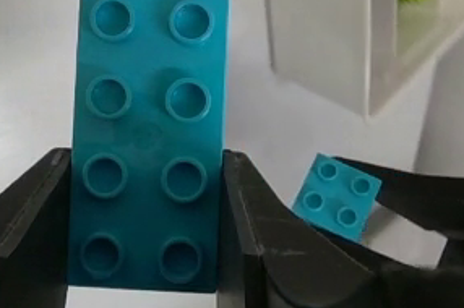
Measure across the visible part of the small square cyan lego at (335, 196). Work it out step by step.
Physical span ≈ 3.2 cm
Opposite edges: (303, 182), (369, 212)
Span in pixels = √((369 − 303)² + (212 − 182)²) = 72 px
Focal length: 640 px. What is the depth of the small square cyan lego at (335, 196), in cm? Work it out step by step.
Distance from the camera = focal length × physical span ÷ span in pixels = 640 × 3.2 ÷ 72 = 28.4 cm
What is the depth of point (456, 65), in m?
0.857
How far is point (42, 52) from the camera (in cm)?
35.7
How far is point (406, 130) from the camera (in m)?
0.805
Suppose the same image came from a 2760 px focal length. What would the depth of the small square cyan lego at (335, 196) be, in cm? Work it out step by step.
Distance from the camera = focal length × physical span ÷ span in pixels = 2760 × 3.2 ÷ 72 = 122.7 cm
